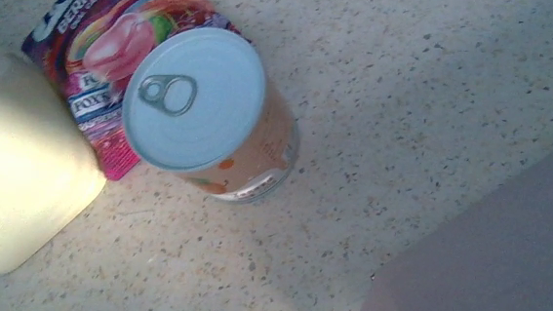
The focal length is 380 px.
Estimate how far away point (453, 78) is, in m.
0.216
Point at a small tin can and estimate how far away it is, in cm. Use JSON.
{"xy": [207, 119], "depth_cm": 17.8}
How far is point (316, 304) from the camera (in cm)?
20.5
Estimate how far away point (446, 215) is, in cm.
19.9
